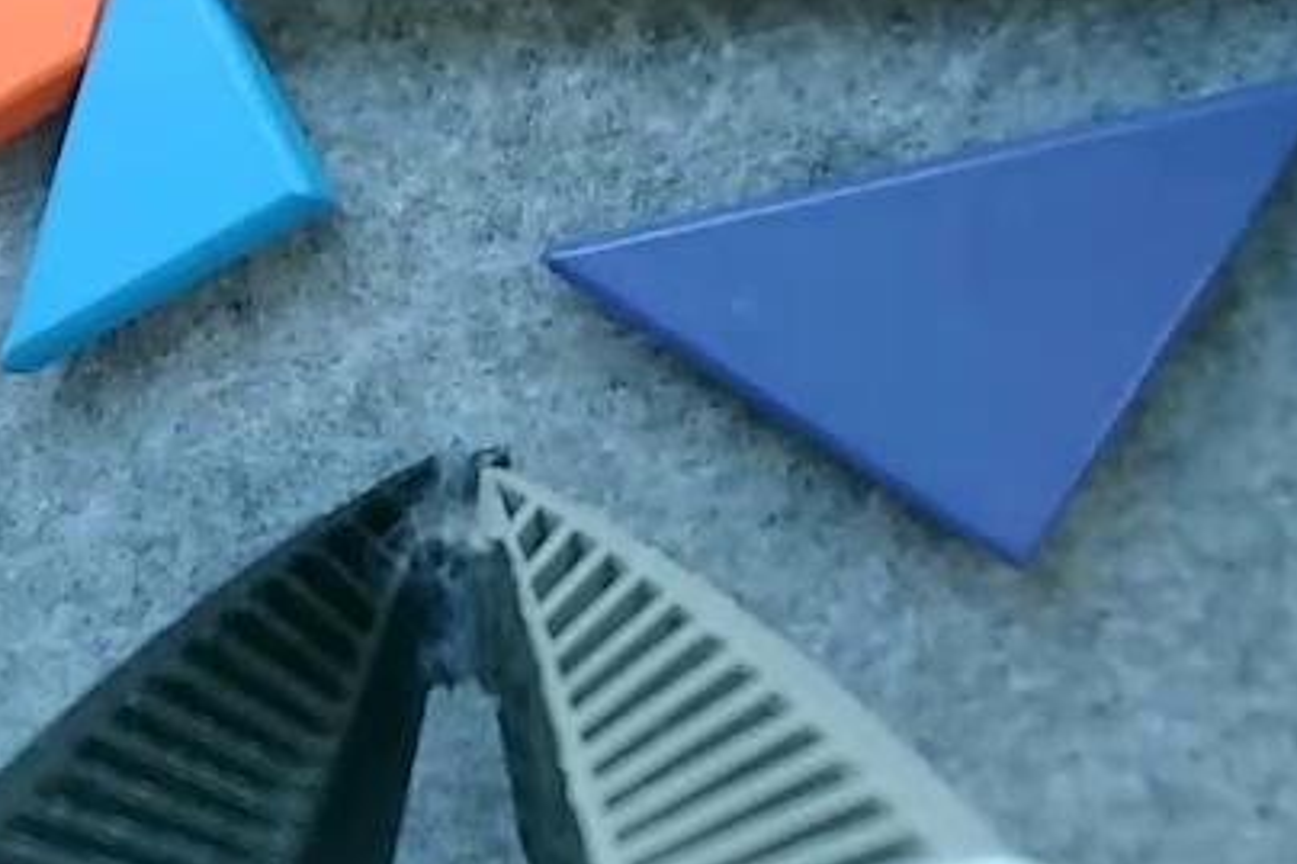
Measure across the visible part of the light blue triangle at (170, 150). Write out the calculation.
Physical size ≈ 2.5 cm
Endpoints: (73, 121), (328, 197)
Size in the image = sqrt((328 - 73)^2 + (197 - 121)^2) = 266 px
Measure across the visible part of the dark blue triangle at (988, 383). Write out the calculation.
Physical size ≈ 3.3 cm
Endpoints: (938, 162), (1028, 556)
Size in the image = sqrt((1028 - 938)^2 + (556 - 162)^2) = 404 px
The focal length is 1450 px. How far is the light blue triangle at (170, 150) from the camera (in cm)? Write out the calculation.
Distance = focal length * physical size / size in the image = 1450 * 2.5 / 266 = 13.6 cm
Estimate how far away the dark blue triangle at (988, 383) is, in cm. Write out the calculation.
Distance = focal length * physical size / size in the image = 1450 * 3.3 / 404 = 11.8 cm
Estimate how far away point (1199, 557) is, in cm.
12.4
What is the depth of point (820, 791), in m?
0.085
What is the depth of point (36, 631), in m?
0.141
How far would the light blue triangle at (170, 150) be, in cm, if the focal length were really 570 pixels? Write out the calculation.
Distance = focal length * physical size / size in the image = 570 * 2.5 / 266 = 5.4 cm
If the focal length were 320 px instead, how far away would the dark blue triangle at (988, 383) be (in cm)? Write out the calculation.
Distance = focal length * physical size / size in the image = 320 * 3.3 / 404 = 2.6 cm
